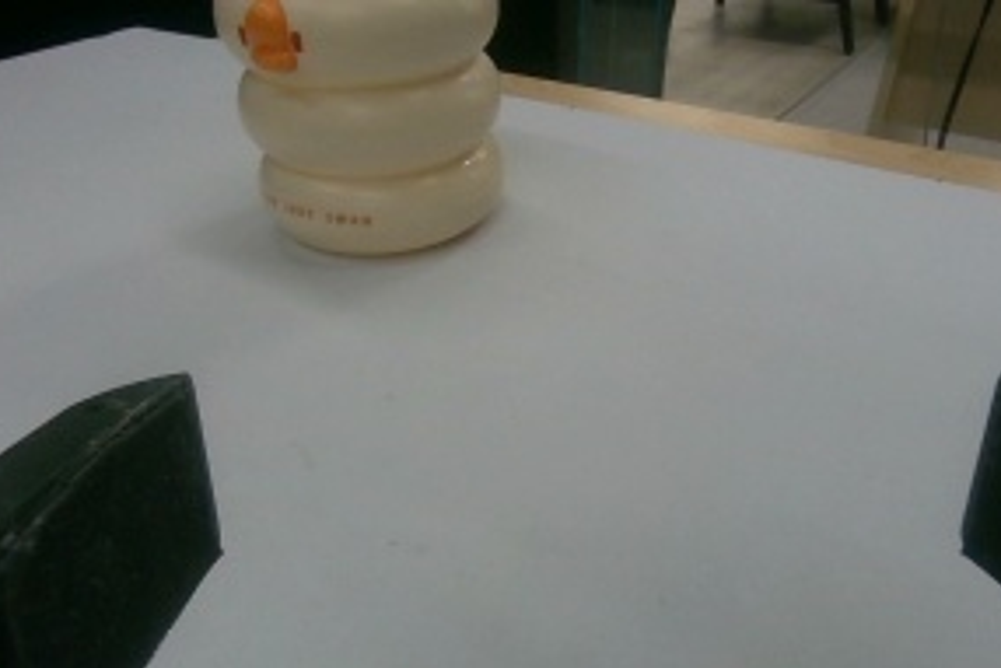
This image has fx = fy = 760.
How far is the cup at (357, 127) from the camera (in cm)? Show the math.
Real size: about 9.1 cm
Edges: (246, 127), (491, 127)
Size in the image = 491 - 246 = 245 px
Distance = focal length * real size / size in the image = 760 * 9.1 / 245 = 28.2 cm
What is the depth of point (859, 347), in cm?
25.4
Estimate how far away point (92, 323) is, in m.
0.274
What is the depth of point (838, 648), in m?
0.167
